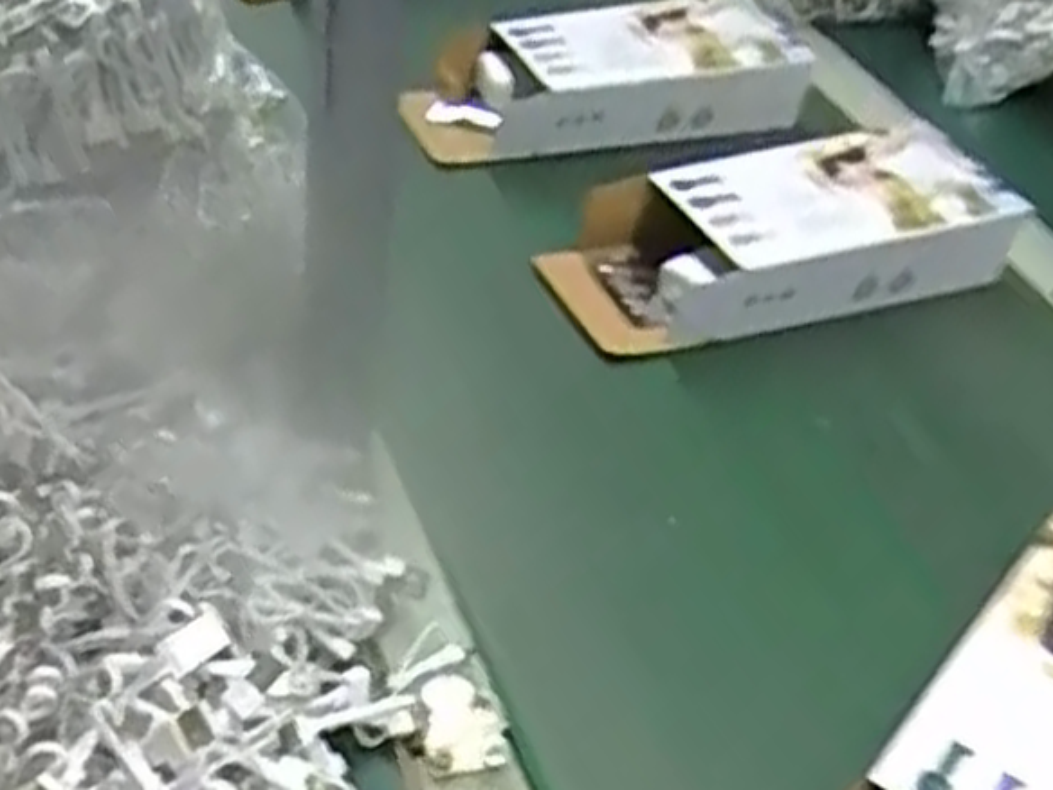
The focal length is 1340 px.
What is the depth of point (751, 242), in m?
0.715
